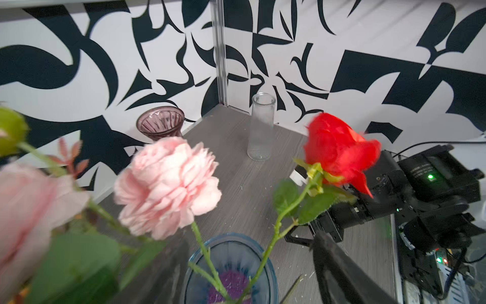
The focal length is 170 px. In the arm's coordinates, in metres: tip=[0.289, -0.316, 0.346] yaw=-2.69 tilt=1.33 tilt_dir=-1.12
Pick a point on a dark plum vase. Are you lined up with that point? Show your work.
Dark plum vase: pixel (160, 122)
Where the gripper would land, going straight down: below the picture
Offset right in the picture ≈ -0.196 m
Offset up in the picture ≈ 0.287 m
Picture right, in the arm's axes = (cos(yaw), sin(yaw)) = (cos(-2.69), sin(-2.69)) = (-0.900, -0.436)
Picture up, in the arm's axes = (-sin(yaw), cos(yaw)) = (0.436, -0.900)
Move = offset right × picture right + offset up × picture up = -0.196 × (-0.900, -0.436) + 0.287 × (0.436, -0.900) = (0.302, -0.173) m
Goal = tip + move = (0.289, -0.316) + (0.302, -0.173) = (0.591, -0.489) m
Distance to move = √(0.302² + (-0.173)²) = 0.348 m
Lined up (within 0.02 m)? 0.348 ≥ 0.02, so no
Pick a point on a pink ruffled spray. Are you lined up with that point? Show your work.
Pink ruffled spray: pixel (168, 184)
Where the gripper would land, going straight down: below the picture
Offset right in the picture ≈ -0.053 m
Offset up in the picture ≈ 0.032 m
Picture right, in the arm's axes = (cos(yaw), sin(yaw)) = (cos(-2.69), sin(-2.69)) = (-0.900, -0.436)
Picture up, in the arm's axes = (-sin(yaw), cos(yaw)) = (0.436, -0.900)
Move = offset right × picture right + offset up × picture up = -0.053 × (-0.900, -0.436) + 0.032 × (0.436, -0.900) = (0.062, -0.006) m
Goal = tip + move = (0.289, -0.316) + (0.062, -0.006) = (0.351, -0.322) m
Distance to move = √(0.062² + (-0.006)²) = 0.062 m
Lined up (within 0.02 m)? 0.062 ≥ 0.02, so no
